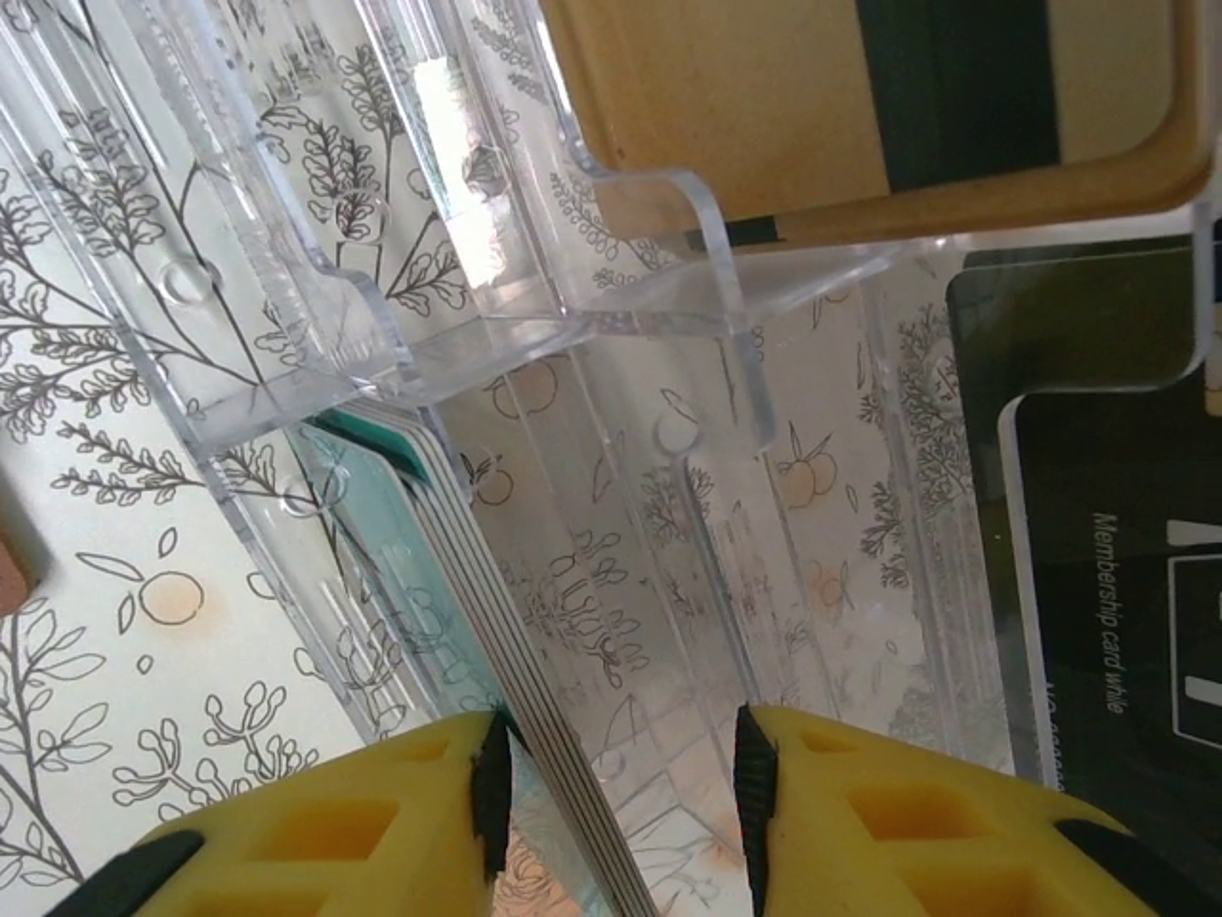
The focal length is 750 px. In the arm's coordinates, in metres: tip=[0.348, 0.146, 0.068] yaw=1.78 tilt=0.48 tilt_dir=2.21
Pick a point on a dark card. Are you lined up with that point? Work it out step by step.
Dark card: at (1108, 518)
Spot straight below the gripper: (499, 587)
Gap right in the image ≈ 0.038 m
Gap up in the image ≈ 0.033 m
Image right, in the arm's axes = (cos(yaw), sin(yaw)) = (cos(1.78), sin(1.78)) = (-0.208, 0.978)
Image up, in the arm's axes = (-sin(yaw), cos(yaw)) = (-0.978, -0.208)
Move = gap right × image right + gap up × image up = 0.038 × (-0.208, 0.978) + 0.033 × (-0.978, -0.208) = (-0.040, 0.030) m
Target = tip + move = (0.348, 0.146) + (-0.040, 0.030) = (0.308, 0.176) m
Length of the move = √((-0.040)² + 0.030²) = 0.050 m
Lined up (within 0.02 m)? 0.050 ≥ 0.02, so no
